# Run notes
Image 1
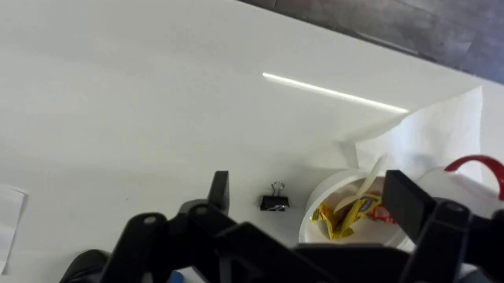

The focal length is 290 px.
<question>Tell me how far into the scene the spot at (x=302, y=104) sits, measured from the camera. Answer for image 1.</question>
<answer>31.5 cm</answer>
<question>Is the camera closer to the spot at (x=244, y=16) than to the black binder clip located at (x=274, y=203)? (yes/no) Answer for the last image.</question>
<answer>yes</answer>
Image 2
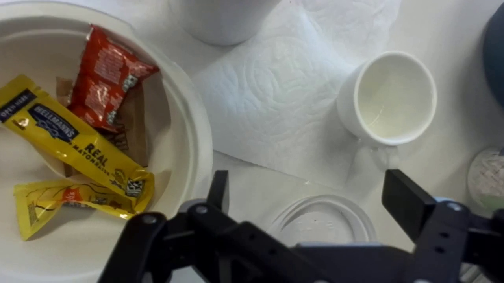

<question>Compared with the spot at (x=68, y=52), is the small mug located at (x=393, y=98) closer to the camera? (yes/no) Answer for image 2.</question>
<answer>no</answer>
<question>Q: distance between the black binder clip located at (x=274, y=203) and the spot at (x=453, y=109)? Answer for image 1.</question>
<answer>24.7 cm</answer>
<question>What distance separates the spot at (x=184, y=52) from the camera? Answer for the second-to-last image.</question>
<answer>27.1 cm</answer>
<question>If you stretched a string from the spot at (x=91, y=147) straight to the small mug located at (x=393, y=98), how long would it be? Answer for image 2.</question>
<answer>20.9 cm</answer>
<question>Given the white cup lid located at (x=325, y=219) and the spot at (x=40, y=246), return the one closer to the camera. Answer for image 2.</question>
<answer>the spot at (x=40, y=246)</answer>
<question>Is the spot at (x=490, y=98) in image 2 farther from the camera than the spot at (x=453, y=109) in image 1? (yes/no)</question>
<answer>no</answer>
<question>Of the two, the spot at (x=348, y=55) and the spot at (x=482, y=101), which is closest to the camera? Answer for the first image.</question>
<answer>the spot at (x=348, y=55)</answer>
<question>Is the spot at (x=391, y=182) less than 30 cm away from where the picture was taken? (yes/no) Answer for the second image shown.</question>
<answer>yes</answer>
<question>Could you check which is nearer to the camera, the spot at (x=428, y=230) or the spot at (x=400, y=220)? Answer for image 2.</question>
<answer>the spot at (x=428, y=230)</answer>
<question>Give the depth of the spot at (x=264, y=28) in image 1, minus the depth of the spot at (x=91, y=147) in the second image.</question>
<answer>10.9 cm</answer>
